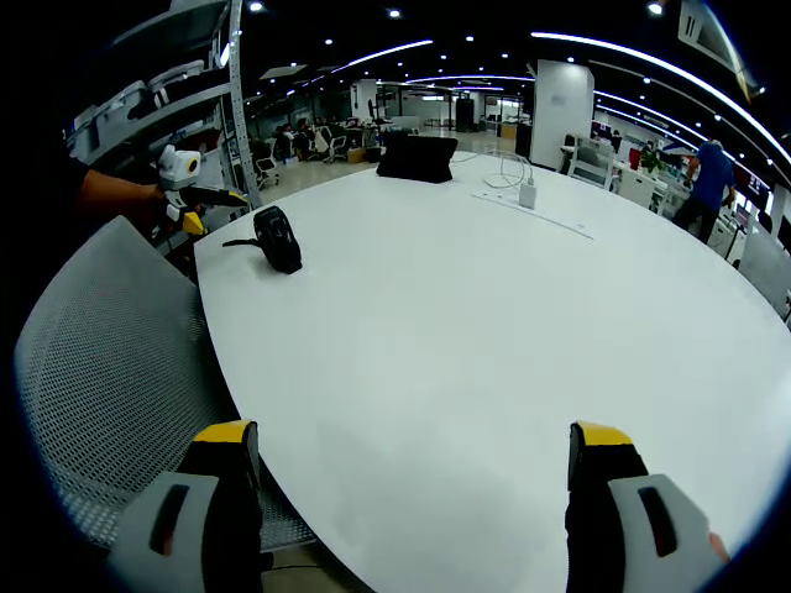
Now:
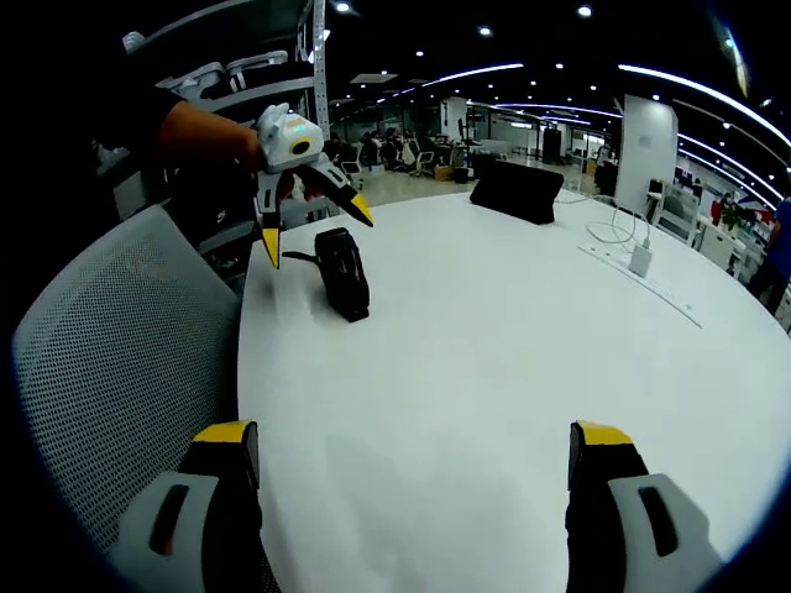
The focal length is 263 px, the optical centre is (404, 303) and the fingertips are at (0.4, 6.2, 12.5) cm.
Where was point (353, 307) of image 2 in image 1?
[289, 262]
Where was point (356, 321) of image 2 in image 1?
[294, 273]
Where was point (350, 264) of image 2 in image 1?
[283, 230]
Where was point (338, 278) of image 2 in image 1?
[275, 245]
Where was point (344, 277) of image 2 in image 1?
[279, 241]
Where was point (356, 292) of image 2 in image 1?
[290, 251]
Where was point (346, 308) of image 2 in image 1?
[284, 264]
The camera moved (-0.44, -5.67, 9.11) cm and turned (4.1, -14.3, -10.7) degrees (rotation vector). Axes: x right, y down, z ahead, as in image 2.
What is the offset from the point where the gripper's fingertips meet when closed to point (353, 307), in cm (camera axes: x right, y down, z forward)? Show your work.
In image 1: (289, 262)
Lens distortion: too large to triangulate
Depth ≈ 28.6 cm
Right of the camera = (x − centre x) × depth ÷ focal length = (353 − 404) × 28.6 ÷ 263 = -5.5 cm
Down from the camera = (y − centre y) × depth ÷ focal length = (307 − 303) × 28.6 ÷ 263 = 0.4 cm
From the fingertips = (right, down, depth) − fingertips = (-5.5, 0.4, 28.6) − (0.4, 6.2, 12.5) = (-5.9, -5.8, 16.1) cm
Between the fingers? no
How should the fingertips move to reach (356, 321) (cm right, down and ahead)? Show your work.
In image 1: (294, 273)
Lens distortion: too large to triangulate
Depth ≈ 29.0 cm
Right of the camera = (x − centre x) × depth ÷ focal length = (356 − 404) × 29.0 ÷ 263 = -5.3 cm
Down from the camera = (y − centre y) × depth ÷ focal length = (321 − 303) × 29.0 ÷ 263 = 2.0 cm
From the fingertips = (right, down, depth) − fingertips = (-5.3, 2.0, 29.0) − (0.4, 6.2, 12.5) = (-5.7, -4.2, 16.5) cm
Between the fingers? no
